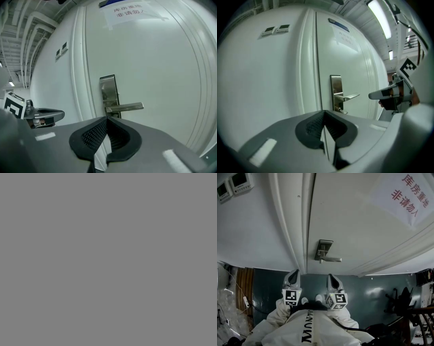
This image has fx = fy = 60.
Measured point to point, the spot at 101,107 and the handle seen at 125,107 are 4.9 inches apart.
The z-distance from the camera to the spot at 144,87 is 7.9 inches.
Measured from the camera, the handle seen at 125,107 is 6.9 inches away.
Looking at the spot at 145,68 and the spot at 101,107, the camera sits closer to the spot at 145,68.
